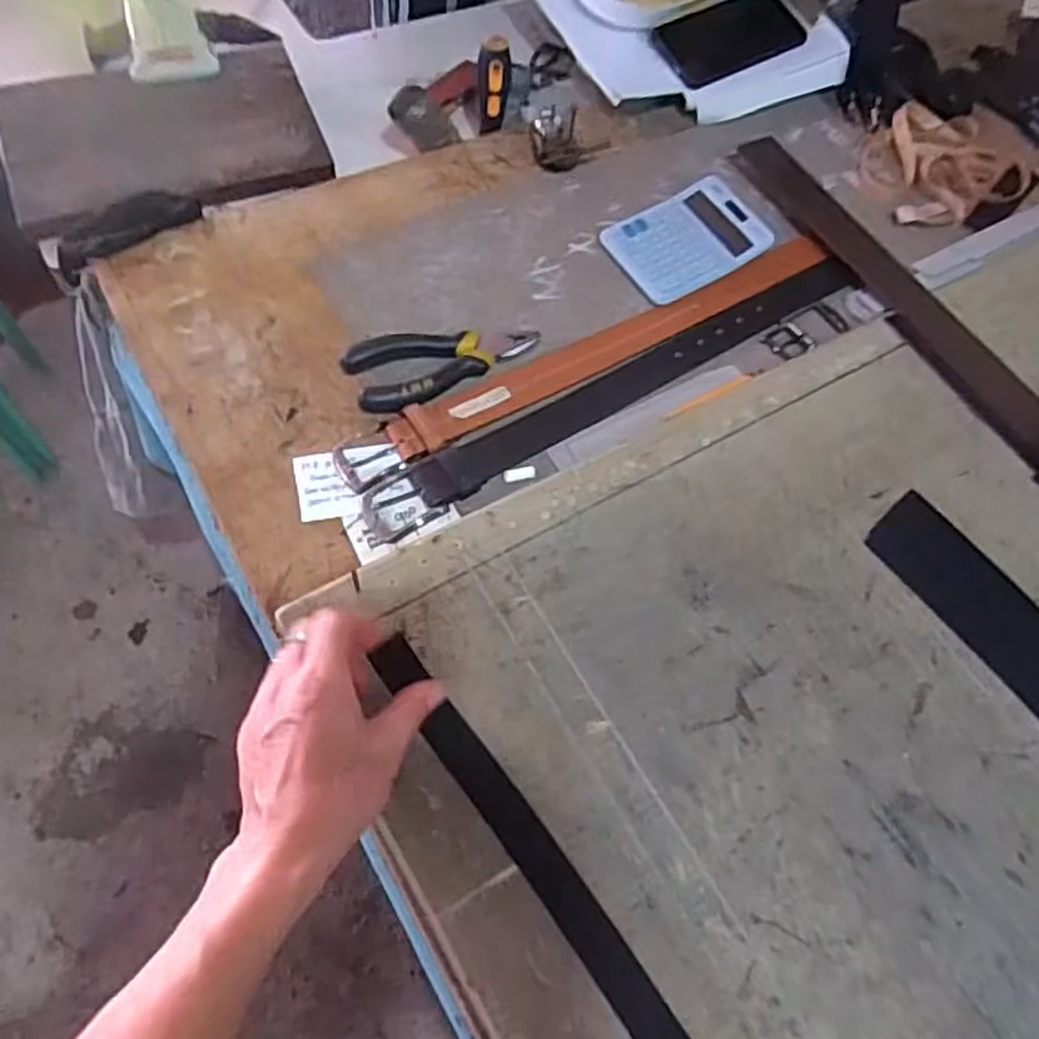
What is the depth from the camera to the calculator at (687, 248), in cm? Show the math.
Edge pixels: (624, 273), (750, 209)
True size across the view ~ 12.9 cm
Apparent size = sqrt((750 - 624)**2 + (273 - 209)**2) = 141 px
Focal length ~ 770 px
Distance = focal length * true size / apparent size = 770 * 12.9 / 141 = 70.4 cm
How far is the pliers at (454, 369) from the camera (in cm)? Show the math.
Edge pixels: (358, 396), (540, 335)
True size across the view ~ 15.4 cm
Apparent size = sqrt((540 - 358)**2 + (396 - 335)**2) = 192 px
Distance = focal length * true size / apparent size = 770 * 15.4 / 192 = 61.8 cm
